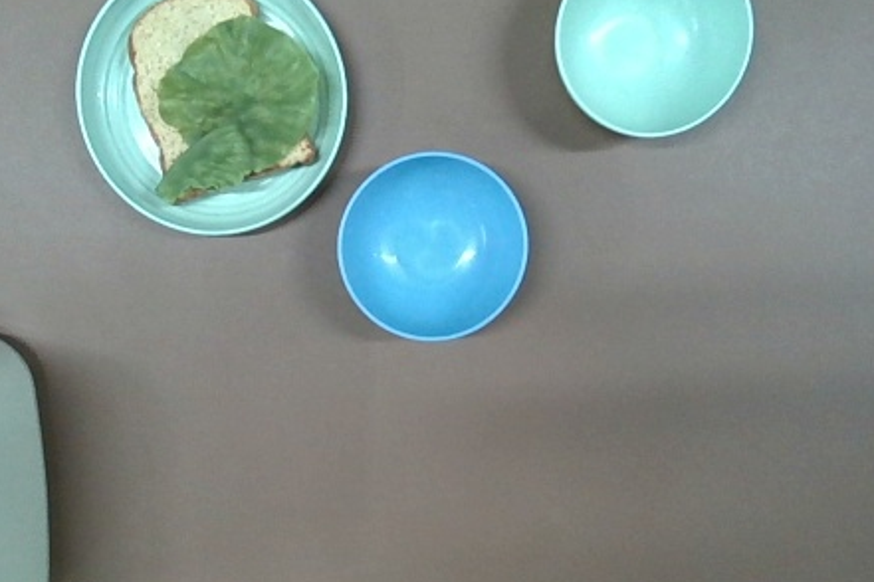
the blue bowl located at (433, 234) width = 5.4 inches
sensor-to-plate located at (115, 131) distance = 22.7 inches
